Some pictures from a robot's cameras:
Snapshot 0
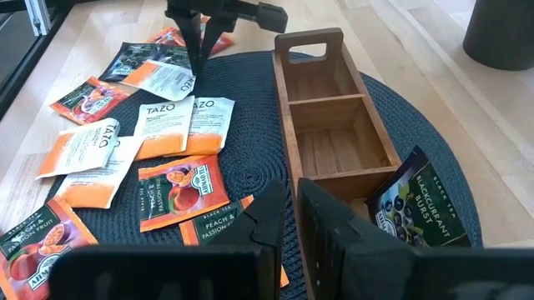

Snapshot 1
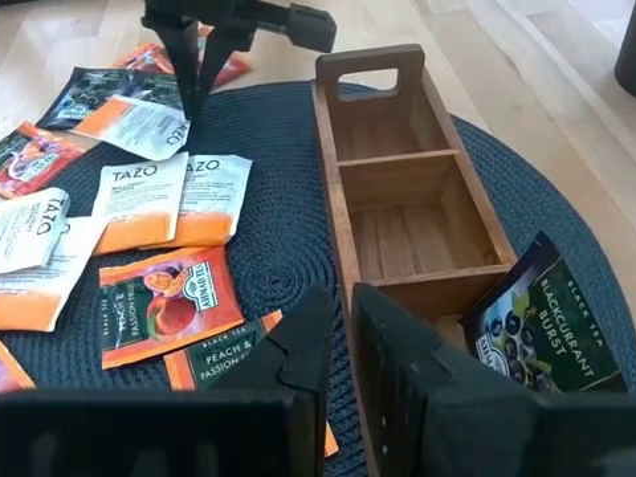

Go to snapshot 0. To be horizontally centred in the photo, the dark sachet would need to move left.
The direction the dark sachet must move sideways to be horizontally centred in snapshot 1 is left.
